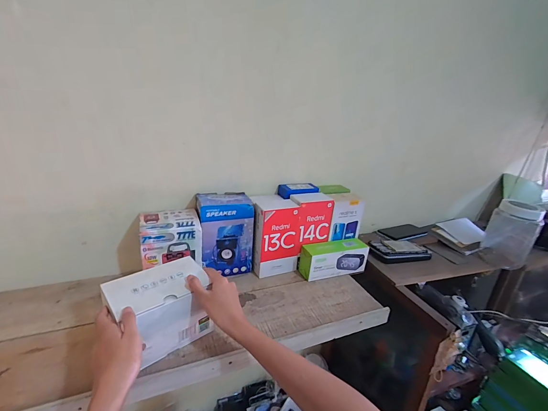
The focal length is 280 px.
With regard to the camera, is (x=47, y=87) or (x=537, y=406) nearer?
(x=47, y=87)

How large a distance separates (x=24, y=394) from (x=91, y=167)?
1.241ft

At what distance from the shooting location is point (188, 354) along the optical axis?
0.46 meters

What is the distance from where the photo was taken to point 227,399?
90.0 cm

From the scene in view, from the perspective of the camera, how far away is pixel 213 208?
23.43 inches

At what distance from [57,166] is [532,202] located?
1408mm

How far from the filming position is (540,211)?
748 millimetres

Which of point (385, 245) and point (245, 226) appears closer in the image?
point (245, 226)

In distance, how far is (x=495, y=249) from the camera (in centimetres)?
85.7

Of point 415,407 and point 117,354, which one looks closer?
point 117,354

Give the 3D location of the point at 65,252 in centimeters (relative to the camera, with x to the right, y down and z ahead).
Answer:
(-43.1, 9.7, 58.5)

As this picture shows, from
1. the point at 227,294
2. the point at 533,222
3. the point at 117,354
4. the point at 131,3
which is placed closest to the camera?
the point at 117,354

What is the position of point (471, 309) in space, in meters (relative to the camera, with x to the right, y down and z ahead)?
(0.634, 0.334, 0.910)

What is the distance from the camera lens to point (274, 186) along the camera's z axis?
71.8cm

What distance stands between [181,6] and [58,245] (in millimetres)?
530

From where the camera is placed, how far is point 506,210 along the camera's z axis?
2.585 feet

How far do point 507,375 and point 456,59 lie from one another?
3.402 ft

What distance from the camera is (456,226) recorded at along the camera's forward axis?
3.092 ft

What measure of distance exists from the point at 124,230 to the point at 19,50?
0.36m

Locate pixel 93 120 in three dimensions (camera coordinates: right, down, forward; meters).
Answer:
(-0.343, -0.161, 0.537)

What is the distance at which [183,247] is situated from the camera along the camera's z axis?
0.58 meters

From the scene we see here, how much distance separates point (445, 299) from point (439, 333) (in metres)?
0.46

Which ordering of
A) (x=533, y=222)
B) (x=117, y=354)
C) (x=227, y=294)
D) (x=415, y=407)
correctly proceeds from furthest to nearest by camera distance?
(x=533, y=222)
(x=415, y=407)
(x=227, y=294)
(x=117, y=354)
